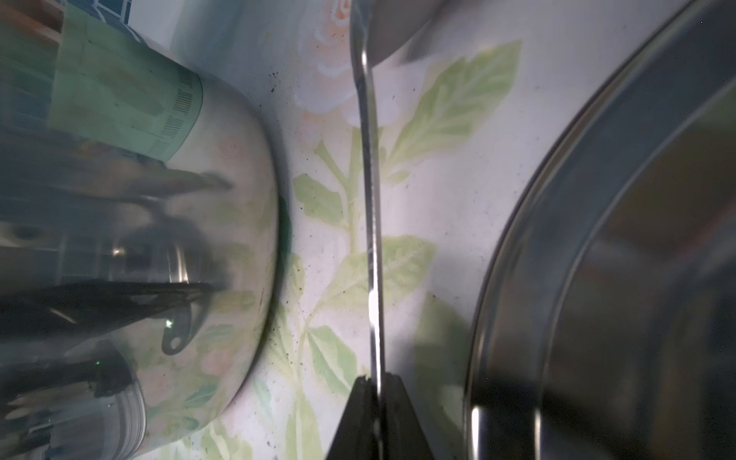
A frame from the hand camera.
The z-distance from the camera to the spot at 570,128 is 79mm.
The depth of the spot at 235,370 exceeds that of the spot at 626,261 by 72mm.
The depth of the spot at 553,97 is 82mm.
